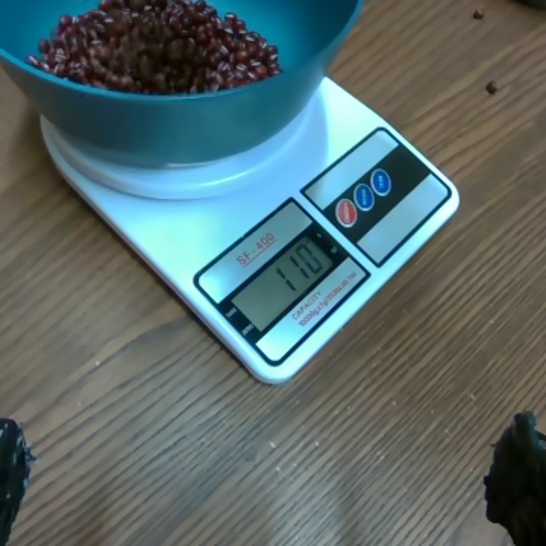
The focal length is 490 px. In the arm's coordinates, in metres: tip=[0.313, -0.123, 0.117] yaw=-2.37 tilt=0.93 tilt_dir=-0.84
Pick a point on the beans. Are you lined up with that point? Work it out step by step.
Beans: at (153, 43)
Going straight down, the gripper lands at: (245, 490)
Gap right in the picture ~ -0.054 m
Gap up in the picture ~ 0.199 m
Picture right, in the arm's axes = (cos(yaw), sin(yaw)) = (cos(-2.37), sin(-2.37)) = (-0.717, -0.697)
Picture up, in the arm's axes = (-sin(yaw), cos(yaw)) = (0.697, -0.717)
Move = gap right * picture right + gap up * picture up = -0.054 * (-0.717, -0.697) + 0.199 * (0.697, -0.717) = (0.177, -0.105) m
Target = tip + move = (0.313, -0.123) + (0.177, -0.105) = (0.490, -0.228) m
Length of the move = sqrt(0.177**2 + (-0.105)**2) = 0.206 m
Lined up (within 0.02 m)? 0.206 >= 0.02, so no
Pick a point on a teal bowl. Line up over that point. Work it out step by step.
Teal bowl: at (175, 112)
Going straight down, the gripper lands at: (245, 490)
Gap right in the picture ~ -0.031 m
Gap up in the picture ~ 0.114 m
Picture right, in the arm's axes = (cos(yaw), sin(yaw)) = (cos(-2.37), sin(-2.37)) = (-0.717, -0.697)
Picture up, in the arm's axes = (-sin(yaw), cos(yaw)) = (0.697, -0.717)
Move = gap right * picture right + gap up * picture up = -0.031 * (-0.717, -0.697) + 0.114 * (0.697, -0.717) = (0.102, -0.060) m
Target = tip + move = (0.313, -0.123) + (0.102, -0.060) = (0.415, -0.183) m
Length of the move = sqrt(0.102**2 + (-0.060)**2) = 0.118 m
Lined up already (within 0.02 m)? 0.118 >= 0.02, so no
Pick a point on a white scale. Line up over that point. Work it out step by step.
White scale: at (282, 241)
Going straight down, the gripper lands at: (245, 490)
Gap right in the picture ~ 0.014 m
Gap up in the picture ~ 0.109 m
Picture right, in the arm's axes = (cos(yaw), sin(yaw)) = (cos(-2.37), sin(-2.37)) = (-0.717, -0.697)
Picture up, in the arm's axes = (-sin(yaw), cos(yaw)) = (0.697, -0.717)
Move = gap right * picture right + gap up * picture up = 0.014 * (-0.717, -0.697) + 0.109 * (0.697, -0.717) = (0.066, -0.088) m
Target = tip + move = (0.313, -0.123) + (0.066, -0.088) = (0.379, -0.211) m
Length of the move = sqrt(0.066**2 + (-0.088)**2) = 0.110 m
Lined up already (within 0.02 m)? 0.110 >= 0.02, so no
